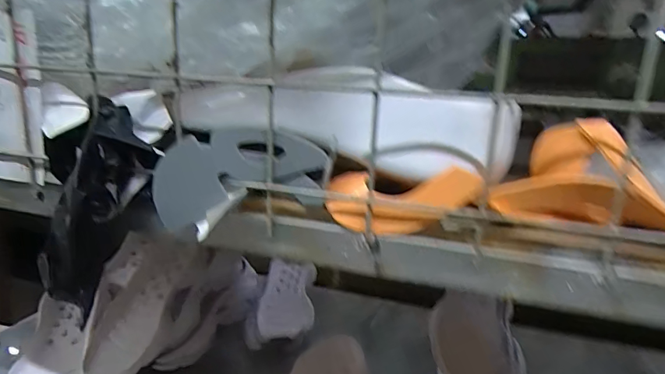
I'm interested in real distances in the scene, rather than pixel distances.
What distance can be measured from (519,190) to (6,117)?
383 mm

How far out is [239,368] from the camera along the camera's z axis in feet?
2.340

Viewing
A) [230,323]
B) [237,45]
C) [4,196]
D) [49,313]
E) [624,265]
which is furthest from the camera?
[230,323]

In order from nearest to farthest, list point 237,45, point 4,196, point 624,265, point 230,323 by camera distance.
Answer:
point 624,265 → point 237,45 → point 4,196 → point 230,323

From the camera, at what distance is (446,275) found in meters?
0.276

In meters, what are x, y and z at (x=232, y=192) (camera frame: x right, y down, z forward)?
(-0.067, 0.004, 0.301)

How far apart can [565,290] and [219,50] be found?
267 mm

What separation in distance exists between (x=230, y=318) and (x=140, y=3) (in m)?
0.648

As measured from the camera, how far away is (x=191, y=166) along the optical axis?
0.991 ft

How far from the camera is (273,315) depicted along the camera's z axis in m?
0.839

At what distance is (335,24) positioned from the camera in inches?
11.17

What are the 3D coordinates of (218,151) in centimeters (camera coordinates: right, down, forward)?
(-7.5, -2.3, 29.4)

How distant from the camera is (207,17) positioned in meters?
0.292

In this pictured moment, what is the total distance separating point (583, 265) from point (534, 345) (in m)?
0.695

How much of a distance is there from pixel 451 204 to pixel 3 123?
352 mm

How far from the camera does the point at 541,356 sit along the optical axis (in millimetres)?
847

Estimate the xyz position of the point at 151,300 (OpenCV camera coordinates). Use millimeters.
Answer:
(-286, 179, 707)

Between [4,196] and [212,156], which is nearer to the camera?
[212,156]

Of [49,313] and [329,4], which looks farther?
[49,313]

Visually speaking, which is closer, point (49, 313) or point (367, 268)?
point (367, 268)

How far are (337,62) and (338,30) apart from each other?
0.077ft

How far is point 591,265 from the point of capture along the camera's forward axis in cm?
25.2

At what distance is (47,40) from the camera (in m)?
0.339
